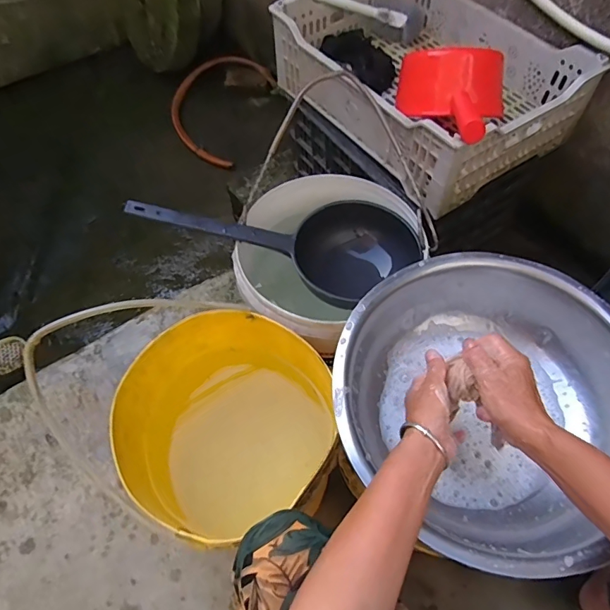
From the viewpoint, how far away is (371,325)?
55.5cm

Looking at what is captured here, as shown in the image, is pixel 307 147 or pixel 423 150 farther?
pixel 307 147

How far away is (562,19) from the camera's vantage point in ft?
2.726

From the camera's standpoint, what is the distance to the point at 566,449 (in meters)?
0.375

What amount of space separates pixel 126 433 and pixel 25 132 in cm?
170.1

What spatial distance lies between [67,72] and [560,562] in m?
2.259

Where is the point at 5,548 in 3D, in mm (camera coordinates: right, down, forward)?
(-555, 453, 819)

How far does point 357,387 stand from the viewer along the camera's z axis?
545 millimetres

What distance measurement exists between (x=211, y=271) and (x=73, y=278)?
435mm

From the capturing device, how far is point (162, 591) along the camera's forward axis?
0.775 m

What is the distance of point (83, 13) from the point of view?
1.845 meters

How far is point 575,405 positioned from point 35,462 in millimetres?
980

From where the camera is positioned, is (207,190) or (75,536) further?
(207,190)

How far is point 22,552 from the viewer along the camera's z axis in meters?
0.813

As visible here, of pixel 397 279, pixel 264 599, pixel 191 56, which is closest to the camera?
pixel 264 599

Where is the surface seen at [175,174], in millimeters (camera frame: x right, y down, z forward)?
(-465, -469, 1652)

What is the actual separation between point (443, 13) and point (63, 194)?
136.2 cm

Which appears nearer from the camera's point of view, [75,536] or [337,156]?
[75,536]

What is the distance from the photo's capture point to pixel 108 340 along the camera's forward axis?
3.449 ft

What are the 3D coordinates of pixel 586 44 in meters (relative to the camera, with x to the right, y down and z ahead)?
(0.506, -0.465, 0.808)

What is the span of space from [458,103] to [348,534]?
2.123 feet

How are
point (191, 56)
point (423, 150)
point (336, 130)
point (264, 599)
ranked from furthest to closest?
point (191, 56) → point (336, 130) → point (423, 150) → point (264, 599)

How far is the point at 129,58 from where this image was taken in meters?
1.889
